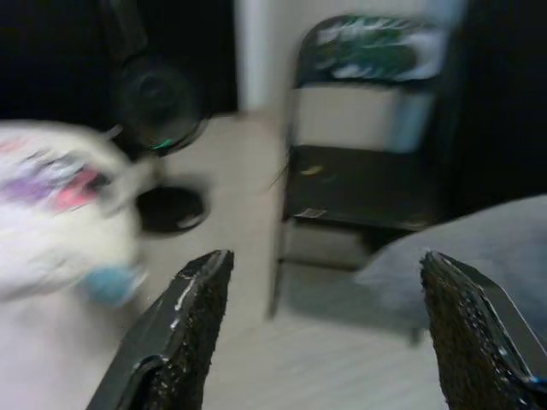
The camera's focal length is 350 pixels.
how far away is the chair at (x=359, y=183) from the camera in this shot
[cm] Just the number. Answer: 88.4
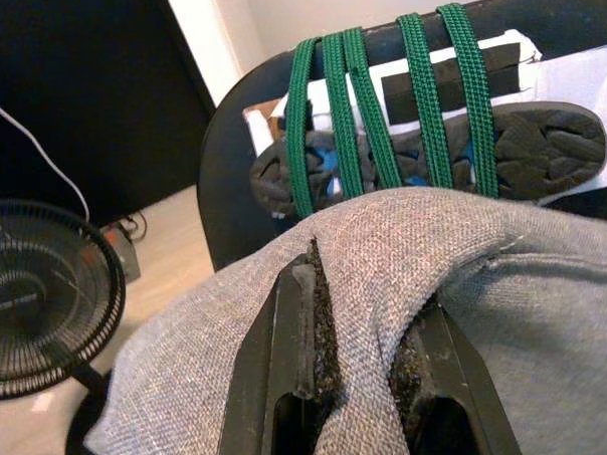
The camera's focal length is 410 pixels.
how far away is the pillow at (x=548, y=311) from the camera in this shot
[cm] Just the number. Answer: 10.1
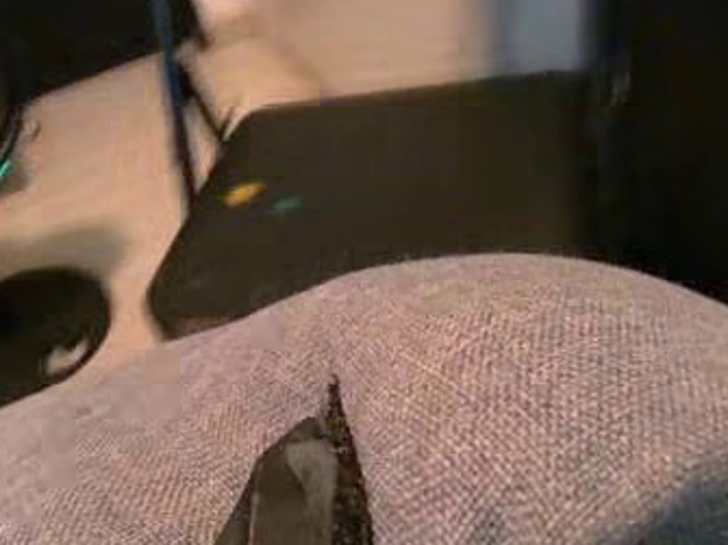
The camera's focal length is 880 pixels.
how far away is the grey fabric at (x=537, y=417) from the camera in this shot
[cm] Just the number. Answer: 8.3
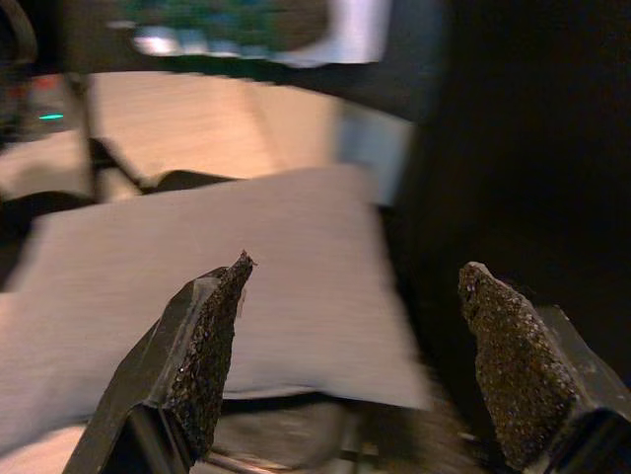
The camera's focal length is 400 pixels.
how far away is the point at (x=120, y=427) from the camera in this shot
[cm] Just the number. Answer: 6.3
